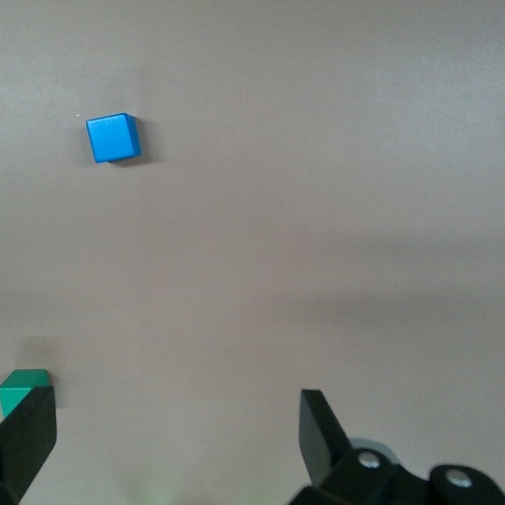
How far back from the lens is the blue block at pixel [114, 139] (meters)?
0.484 m

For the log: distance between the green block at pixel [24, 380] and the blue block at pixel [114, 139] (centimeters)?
36.7 cm

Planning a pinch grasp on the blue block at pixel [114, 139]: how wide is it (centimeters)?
5.4 cm

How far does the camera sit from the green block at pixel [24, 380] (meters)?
0.591 m

